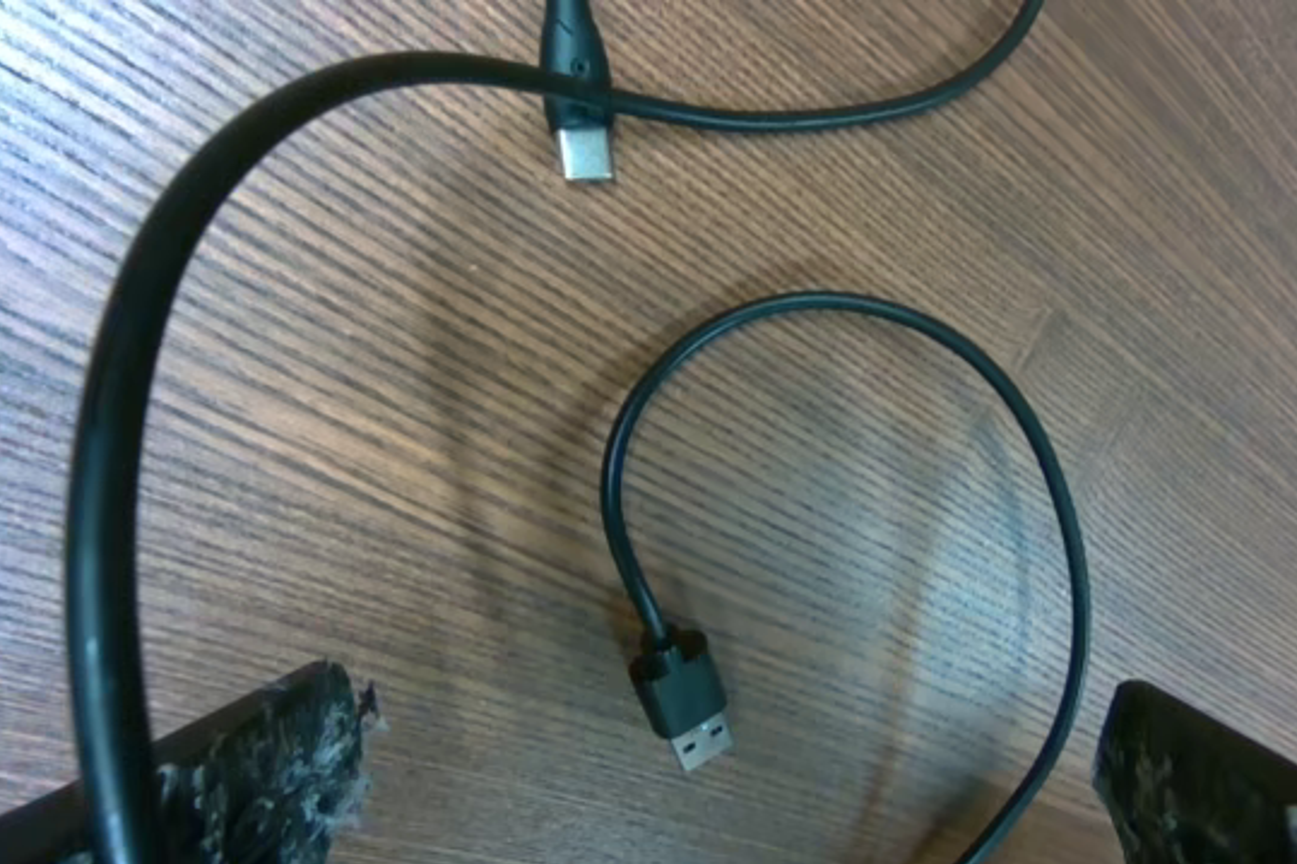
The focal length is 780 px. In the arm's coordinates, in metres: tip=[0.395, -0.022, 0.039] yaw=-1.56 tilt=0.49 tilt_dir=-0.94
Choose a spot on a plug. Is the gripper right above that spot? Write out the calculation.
Plug: at (677, 684)
Where the gripper would land: (626, 580)
Error right in the image ≈ 0.008 m
Error up in the image ≈ -0.020 m
Image right, in the arm's axes = (cos(yaw), sin(yaw)) = (cos(-1.56), sin(-1.56)) = (0.011, -1.000)
Image up, in the arm's axes = (-sin(yaw), cos(yaw)) = (1.000, 0.011)
Move = error right × image right + error up × image up = 0.008 × (0.011, -1.000) + (-0.020) × (1.000, 0.011) = (-0.020, -0.008) m
Target = tip + move = (0.395, -0.022) + (-0.020, -0.008) = (0.375, -0.030) m
Length of the move = √((-0.020)² + (-0.008)²) = 0.022 m
Lined up (within 0.02 m)? 0.022 ≥ 0.02, so no
